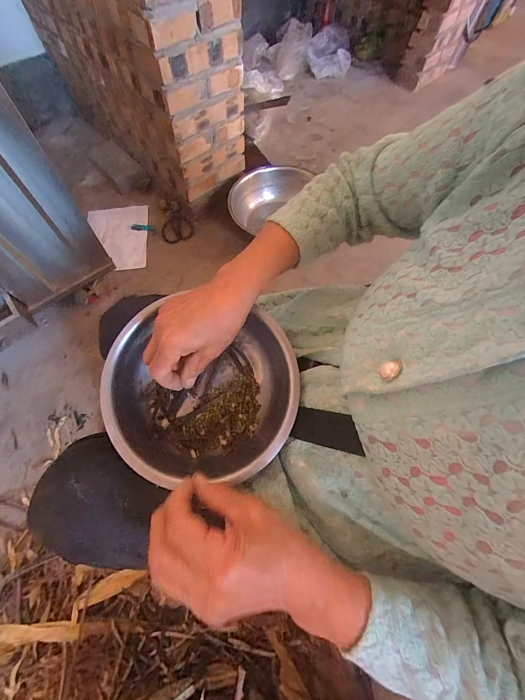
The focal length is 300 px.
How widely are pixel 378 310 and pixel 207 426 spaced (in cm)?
22.8

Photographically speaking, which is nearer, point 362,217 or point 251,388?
point 362,217

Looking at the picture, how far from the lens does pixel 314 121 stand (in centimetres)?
123.2

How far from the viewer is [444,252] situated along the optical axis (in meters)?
0.23

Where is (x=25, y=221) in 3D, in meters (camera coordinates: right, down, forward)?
(-0.625, -0.343, 0.721)

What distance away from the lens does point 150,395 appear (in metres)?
0.36

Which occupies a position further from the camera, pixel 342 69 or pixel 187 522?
pixel 342 69

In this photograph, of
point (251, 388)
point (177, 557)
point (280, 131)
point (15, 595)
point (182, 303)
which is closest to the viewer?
point (177, 557)

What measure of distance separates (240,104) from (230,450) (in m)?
0.91

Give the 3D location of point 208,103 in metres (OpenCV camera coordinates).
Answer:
(-0.140, -0.634, 0.696)

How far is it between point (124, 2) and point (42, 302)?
66.5 cm

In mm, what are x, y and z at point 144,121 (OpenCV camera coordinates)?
(-341, -659, 772)

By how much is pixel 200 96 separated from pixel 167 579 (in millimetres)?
907

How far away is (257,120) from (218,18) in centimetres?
56.4

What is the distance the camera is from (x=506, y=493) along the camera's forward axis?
174 millimetres

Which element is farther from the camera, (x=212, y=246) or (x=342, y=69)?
(x=342, y=69)

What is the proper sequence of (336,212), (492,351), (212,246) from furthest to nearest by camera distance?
(212,246)
(336,212)
(492,351)

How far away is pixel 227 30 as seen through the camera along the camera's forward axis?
600 mm

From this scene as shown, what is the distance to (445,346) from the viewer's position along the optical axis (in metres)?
0.20

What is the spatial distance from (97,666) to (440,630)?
0.59m

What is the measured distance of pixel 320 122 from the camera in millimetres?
1221

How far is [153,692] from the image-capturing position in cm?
52.1

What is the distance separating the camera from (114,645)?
1.794 feet
